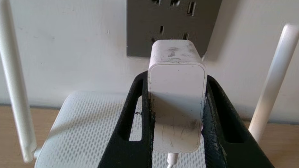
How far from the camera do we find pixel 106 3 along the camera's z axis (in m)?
0.212

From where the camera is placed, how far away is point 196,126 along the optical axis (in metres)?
0.119

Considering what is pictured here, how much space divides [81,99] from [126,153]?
218 millimetres

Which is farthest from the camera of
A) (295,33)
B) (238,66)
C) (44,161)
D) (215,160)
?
(238,66)

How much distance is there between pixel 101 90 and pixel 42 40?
0.093 meters

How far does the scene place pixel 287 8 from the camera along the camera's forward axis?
21.3 cm

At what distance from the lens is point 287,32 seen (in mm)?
173

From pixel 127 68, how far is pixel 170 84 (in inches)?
6.44

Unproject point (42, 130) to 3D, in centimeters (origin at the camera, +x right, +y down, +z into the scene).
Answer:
(-13.9, 6.1, 27.2)

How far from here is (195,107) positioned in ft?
0.373

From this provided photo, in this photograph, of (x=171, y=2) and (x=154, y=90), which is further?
(x=171, y=2)

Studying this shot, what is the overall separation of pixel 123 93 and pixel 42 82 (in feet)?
0.341

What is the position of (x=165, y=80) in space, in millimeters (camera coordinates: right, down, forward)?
(8, -2, 108)

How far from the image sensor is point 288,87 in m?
0.284

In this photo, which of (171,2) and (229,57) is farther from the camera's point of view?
(229,57)

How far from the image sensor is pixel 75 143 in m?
0.234

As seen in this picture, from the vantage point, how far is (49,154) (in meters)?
0.222
